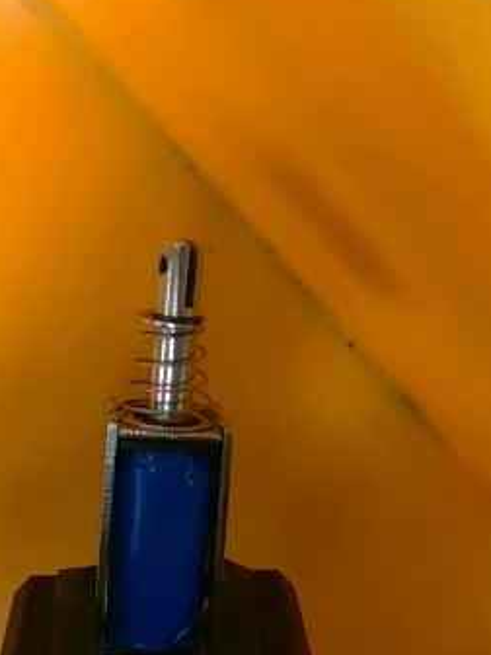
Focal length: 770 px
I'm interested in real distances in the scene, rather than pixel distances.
| d(point (353,513), point (2,363)) | 2.6 inches |
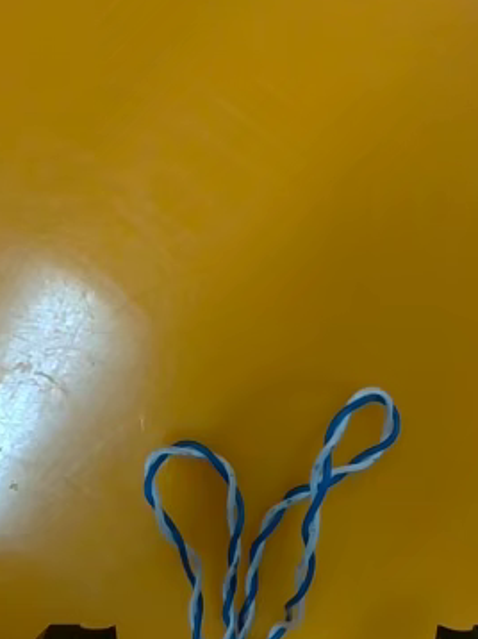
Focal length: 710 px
| d(point (461,529), point (284,329)) | 1.9 inches |
